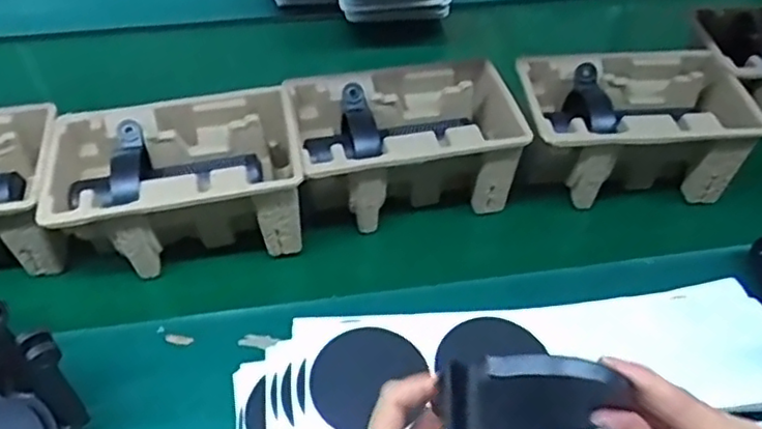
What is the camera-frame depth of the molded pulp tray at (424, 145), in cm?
68.9
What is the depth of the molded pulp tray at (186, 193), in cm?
65.0
